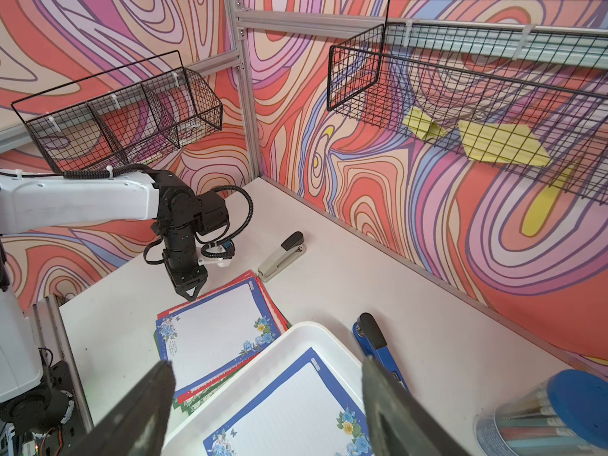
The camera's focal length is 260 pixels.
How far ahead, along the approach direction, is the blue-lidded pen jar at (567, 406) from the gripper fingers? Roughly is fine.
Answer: ~4in.
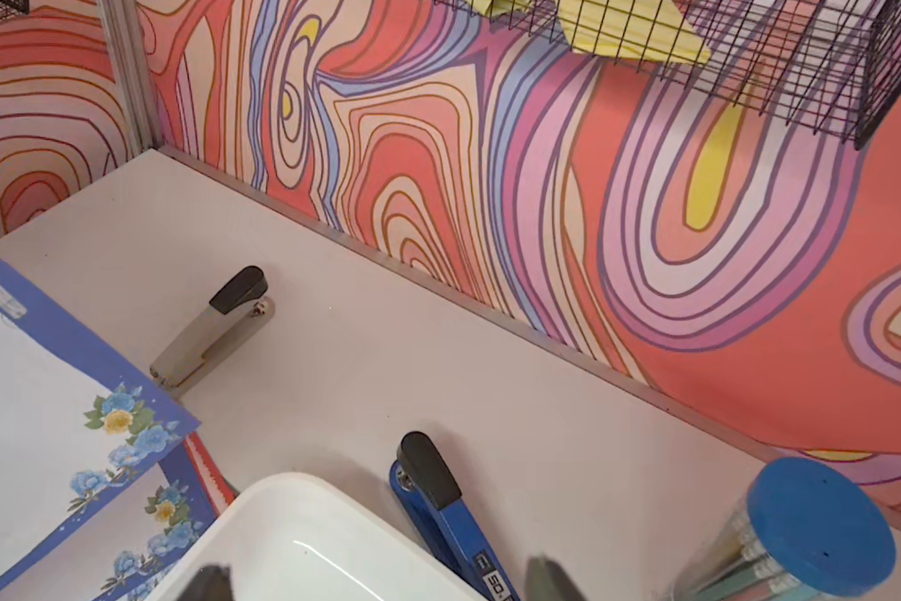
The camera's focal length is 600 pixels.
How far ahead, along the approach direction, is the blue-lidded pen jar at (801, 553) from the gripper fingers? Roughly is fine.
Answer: ~6in.
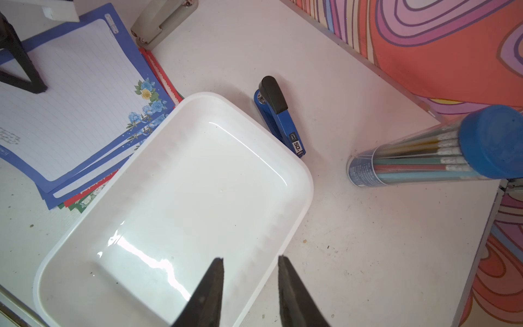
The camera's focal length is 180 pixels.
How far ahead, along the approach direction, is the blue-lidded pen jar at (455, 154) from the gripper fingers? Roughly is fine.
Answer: ~4in.
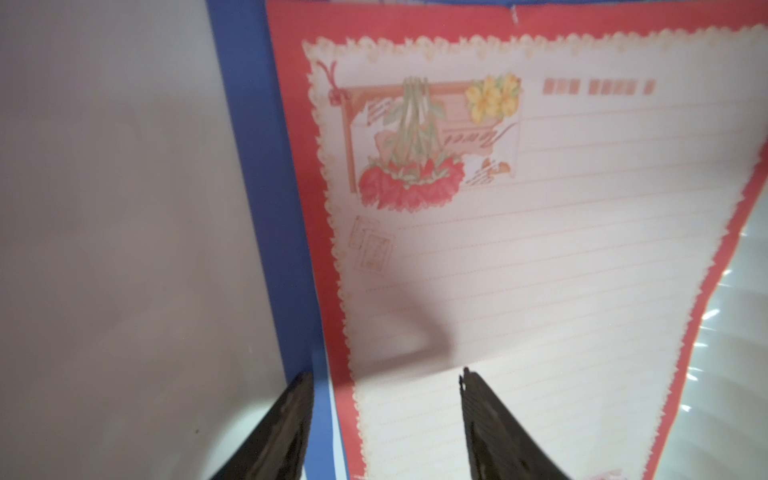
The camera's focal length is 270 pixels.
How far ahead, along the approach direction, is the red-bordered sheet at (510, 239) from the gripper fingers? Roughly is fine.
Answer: ~1in.
